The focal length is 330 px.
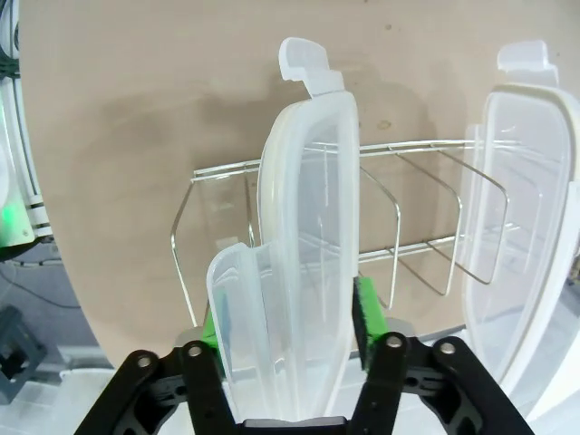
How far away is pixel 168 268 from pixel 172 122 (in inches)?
4.69

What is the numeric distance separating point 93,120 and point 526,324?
0.30 meters

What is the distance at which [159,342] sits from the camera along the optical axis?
290mm

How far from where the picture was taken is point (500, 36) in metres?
0.22

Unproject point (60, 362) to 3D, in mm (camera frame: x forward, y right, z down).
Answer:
(1348, -1225, 737)

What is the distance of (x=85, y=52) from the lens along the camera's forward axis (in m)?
0.19

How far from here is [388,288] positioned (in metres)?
0.30

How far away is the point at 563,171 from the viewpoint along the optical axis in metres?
0.10

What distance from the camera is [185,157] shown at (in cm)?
23.1

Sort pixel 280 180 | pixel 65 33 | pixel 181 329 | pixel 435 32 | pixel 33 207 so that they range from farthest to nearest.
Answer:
pixel 33 207 > pixel 181 329 > pixel 435 32 > pixel 65 33 > pixel 280 180

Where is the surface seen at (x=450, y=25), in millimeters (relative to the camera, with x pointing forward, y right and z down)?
(213, 131, -162)

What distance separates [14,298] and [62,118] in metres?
1.59

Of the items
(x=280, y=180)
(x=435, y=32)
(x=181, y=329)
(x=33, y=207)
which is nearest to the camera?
(x=280, y=180)

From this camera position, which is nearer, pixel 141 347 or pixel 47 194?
pixel 47 194

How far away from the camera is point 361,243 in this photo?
276 mm

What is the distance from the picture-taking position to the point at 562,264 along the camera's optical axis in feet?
0.35

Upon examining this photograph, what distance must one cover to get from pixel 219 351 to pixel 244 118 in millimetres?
172

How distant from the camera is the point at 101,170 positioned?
0.738 ft

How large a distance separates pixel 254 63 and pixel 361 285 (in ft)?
0.55

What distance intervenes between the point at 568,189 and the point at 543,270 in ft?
0.12

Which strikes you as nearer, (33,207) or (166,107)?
(166,107)

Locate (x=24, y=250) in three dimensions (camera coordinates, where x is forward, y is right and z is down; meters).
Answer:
(0.389, -0.406, 0.041)

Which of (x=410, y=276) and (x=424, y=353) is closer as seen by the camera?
(x=424, y=353)
